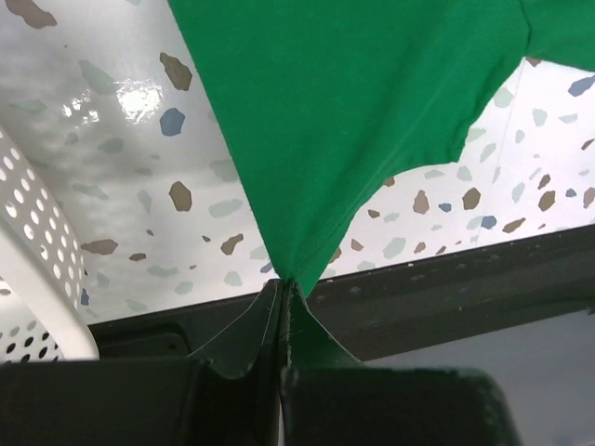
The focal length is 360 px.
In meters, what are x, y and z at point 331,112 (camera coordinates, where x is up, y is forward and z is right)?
(0.063, 0.203, 0.016)

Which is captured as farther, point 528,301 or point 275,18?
point 528,301

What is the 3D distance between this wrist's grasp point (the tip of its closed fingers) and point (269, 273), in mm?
119

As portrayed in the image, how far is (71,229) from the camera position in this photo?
0.198 m

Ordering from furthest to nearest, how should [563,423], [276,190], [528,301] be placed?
[563,423], [528,301], [276,190]

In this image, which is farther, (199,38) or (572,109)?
(572,109)

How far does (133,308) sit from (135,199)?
0.090 metres

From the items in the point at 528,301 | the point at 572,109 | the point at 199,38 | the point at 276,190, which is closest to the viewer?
the point at 199,38

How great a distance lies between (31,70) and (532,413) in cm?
54.4

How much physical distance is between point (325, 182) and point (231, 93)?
73mm

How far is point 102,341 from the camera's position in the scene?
261mm

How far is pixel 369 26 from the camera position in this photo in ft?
0.607

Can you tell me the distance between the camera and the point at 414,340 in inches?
13.44

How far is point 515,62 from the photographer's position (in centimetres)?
20.9

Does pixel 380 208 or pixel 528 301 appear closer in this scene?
pixel 380 208

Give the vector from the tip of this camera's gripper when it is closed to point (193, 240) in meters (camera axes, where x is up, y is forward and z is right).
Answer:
(0.015, 0.087, -0.063)

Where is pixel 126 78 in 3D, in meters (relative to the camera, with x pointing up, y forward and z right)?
(0.072, 0.176, -0.086)

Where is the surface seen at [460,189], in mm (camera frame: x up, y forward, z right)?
(27, 259, 113)

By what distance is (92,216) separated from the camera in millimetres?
212

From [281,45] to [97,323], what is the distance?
0.737 feet

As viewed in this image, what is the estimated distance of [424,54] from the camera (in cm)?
19.6

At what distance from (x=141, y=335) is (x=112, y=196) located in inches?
4.50

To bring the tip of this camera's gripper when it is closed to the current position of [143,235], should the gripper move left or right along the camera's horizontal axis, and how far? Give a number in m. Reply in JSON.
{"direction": "left", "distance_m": 0.092}

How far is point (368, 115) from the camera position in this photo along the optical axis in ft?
0.685

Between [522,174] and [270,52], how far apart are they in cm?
20.1

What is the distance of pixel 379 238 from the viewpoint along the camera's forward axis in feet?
0.882

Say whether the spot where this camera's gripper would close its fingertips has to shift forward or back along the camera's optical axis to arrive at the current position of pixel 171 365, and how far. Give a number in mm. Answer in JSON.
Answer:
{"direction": "back", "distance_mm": 115}
